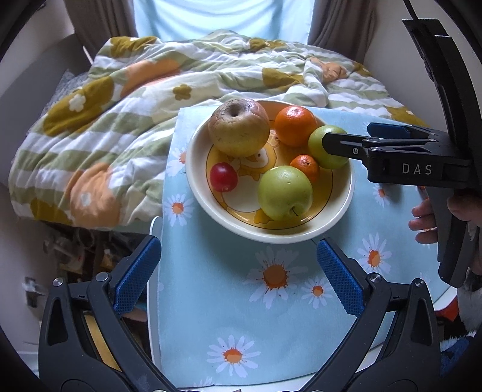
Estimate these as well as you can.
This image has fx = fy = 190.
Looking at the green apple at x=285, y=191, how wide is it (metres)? 0.052
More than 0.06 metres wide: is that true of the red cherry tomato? No.
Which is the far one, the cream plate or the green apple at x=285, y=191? cream plate
